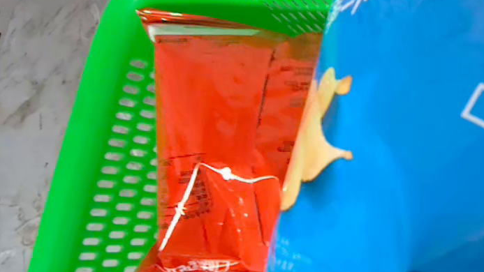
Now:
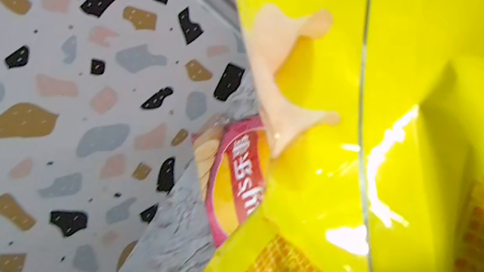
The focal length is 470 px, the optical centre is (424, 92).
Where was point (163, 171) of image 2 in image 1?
out of view
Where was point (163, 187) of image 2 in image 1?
out of view
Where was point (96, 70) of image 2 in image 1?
out of view
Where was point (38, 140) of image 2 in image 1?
out of view
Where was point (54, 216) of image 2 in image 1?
out of view
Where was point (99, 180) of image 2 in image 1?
out of view
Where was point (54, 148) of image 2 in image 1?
out of view
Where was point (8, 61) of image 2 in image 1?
out of view
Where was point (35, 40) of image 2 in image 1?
out of view
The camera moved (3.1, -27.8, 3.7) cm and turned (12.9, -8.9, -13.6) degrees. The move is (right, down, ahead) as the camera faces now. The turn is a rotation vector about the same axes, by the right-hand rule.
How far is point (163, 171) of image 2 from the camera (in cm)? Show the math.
Match in image 1: out of view, so can't triangulate
Depth ≈ 66.2 cm
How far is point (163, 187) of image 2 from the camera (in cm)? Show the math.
Match in image 1: out of view, so can't triangulate
Depth ≈ 66.6 cm
